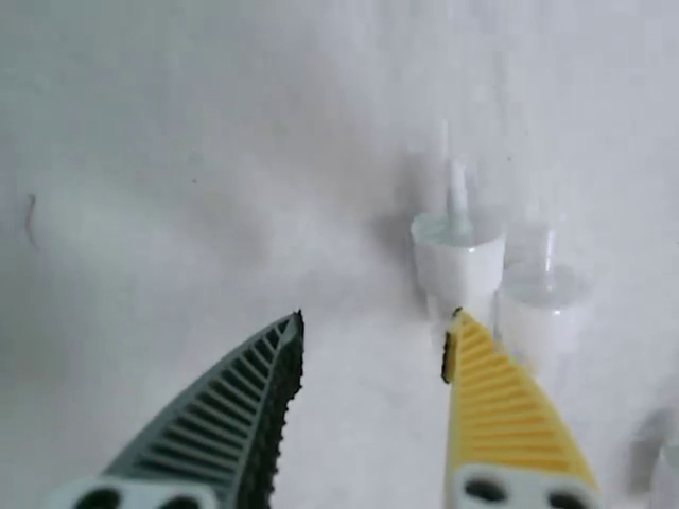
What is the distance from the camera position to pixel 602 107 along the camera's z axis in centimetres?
12.0

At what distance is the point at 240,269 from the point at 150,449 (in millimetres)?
61

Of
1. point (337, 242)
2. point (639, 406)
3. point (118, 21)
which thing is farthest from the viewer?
point (639, 406)

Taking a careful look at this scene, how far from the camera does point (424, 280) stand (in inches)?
5.26

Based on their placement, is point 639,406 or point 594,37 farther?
point 639,406

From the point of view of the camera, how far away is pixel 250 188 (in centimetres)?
12.8

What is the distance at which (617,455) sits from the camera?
176mm

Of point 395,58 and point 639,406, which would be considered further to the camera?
point 639,406

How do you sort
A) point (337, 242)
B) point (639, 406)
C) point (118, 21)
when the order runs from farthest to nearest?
point (639, 406)
point (337, 242)
point (118, 21)

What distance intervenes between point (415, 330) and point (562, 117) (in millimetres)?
73

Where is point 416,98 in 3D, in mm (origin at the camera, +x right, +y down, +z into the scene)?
(19, -39, 118)

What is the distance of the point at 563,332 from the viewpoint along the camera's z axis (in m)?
0.128

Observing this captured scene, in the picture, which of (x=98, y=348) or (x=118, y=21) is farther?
(x=98, y=348)

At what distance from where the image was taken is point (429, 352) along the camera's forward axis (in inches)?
6.08

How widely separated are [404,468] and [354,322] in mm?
66

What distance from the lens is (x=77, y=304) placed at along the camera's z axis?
5.66 inches

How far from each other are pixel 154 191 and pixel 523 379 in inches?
4.01

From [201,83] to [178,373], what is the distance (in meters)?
0.092

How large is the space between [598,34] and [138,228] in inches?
4.98

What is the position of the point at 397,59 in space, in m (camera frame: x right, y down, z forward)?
(0.013, -0.047, 0.114)

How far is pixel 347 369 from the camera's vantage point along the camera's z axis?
156mm

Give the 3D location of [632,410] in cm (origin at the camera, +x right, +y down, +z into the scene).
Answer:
(10.1, 5.4, 16.6)

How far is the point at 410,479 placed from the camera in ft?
0.587
